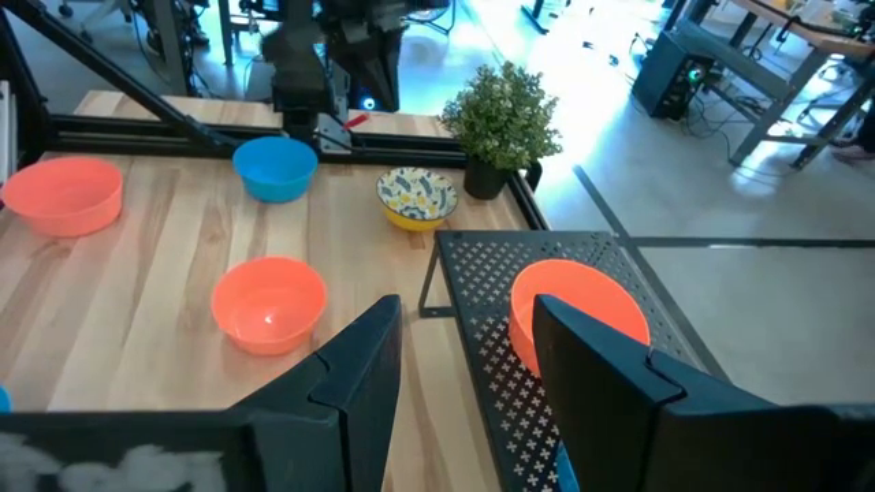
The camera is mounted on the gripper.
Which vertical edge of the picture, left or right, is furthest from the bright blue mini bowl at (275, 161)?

Right

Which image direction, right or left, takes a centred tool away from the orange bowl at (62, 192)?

Right

